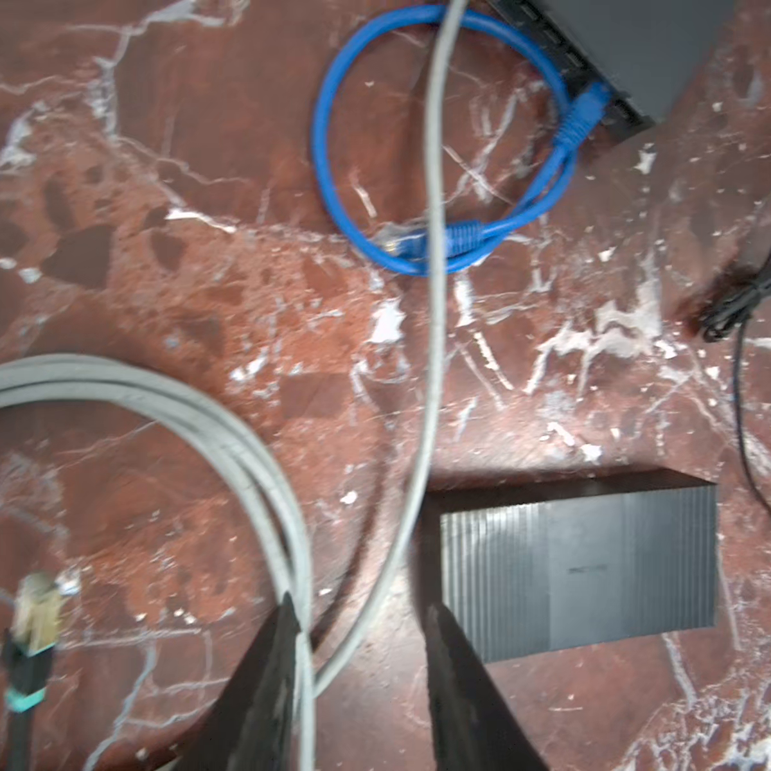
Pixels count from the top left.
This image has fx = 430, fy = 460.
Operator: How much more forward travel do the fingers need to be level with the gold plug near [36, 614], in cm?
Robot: Approx. 3.6 cm.
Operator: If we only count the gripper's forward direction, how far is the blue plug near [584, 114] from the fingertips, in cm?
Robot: Approx. 16.3 cm.
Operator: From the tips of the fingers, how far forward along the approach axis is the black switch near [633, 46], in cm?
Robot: Approx. 16.9 cm.
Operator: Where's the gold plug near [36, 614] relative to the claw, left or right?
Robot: Left.
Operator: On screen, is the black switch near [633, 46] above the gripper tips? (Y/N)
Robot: Y.
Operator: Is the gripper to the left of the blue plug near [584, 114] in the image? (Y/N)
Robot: Y.
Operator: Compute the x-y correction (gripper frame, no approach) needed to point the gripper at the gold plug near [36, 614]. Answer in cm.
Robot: Left 10.6 cm, down 4.0 cm.
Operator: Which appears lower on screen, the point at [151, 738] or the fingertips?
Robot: The point at [151, 738].
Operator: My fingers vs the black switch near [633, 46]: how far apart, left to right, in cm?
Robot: Right 12.2 cm.
